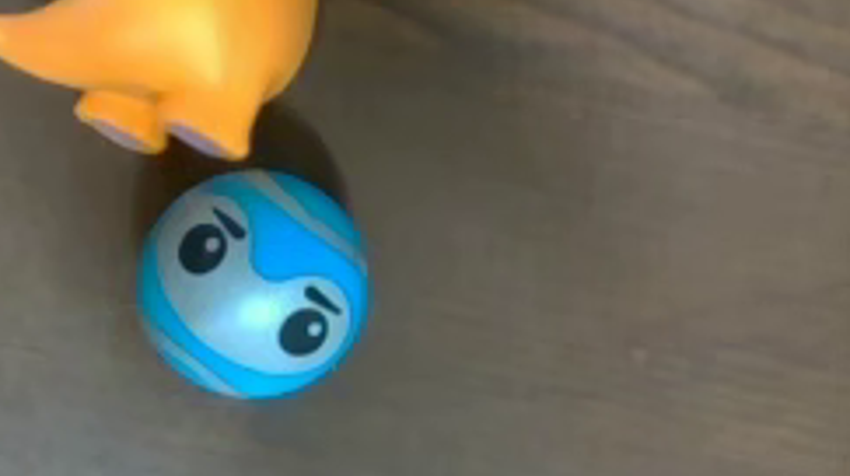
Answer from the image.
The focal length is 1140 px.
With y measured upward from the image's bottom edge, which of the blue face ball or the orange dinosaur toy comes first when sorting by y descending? the orange dinosaur toy
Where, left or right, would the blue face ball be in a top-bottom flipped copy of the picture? left
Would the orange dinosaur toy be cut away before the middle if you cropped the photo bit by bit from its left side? yes
